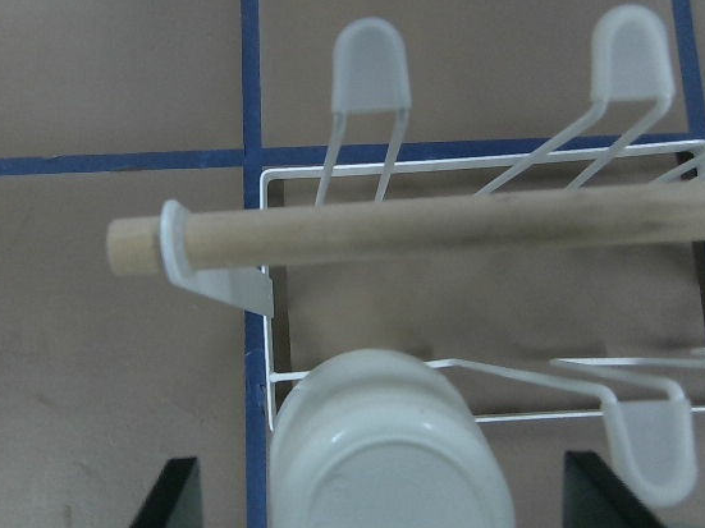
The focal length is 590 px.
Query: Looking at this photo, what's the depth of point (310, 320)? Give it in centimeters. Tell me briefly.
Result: The distance from the camera to point (310, 320) is 30.2 centimeters.
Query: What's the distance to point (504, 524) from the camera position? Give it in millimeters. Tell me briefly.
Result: Point (504, 524) is at a depth of 171 millimeters.
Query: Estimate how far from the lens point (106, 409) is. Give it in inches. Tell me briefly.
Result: From the viewpoint of this photo, point (106, 409) is 11.7 inches away.
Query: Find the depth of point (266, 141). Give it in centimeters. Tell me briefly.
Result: Point (266, 141) has a depth from the camera of 31.6 centimeters.
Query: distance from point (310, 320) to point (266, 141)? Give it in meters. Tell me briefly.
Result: The distance from point (310, 320) to point (266, 141) is 0.099 meters.
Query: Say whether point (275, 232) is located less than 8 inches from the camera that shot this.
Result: yes
